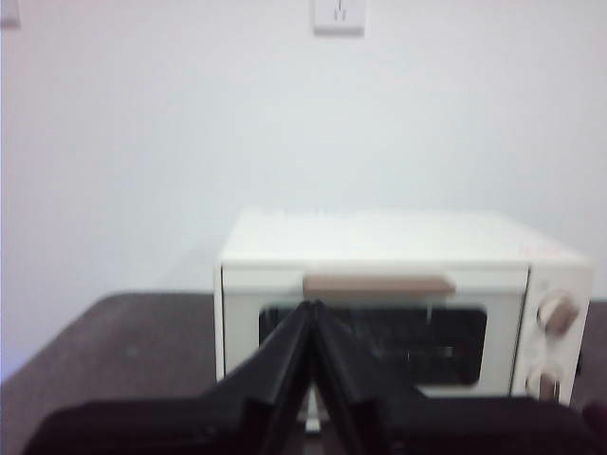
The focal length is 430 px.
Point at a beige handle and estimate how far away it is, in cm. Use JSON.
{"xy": [319, 286], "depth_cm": 38.0}
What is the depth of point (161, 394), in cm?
52.7
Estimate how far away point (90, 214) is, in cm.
80.0
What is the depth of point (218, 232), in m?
0.81
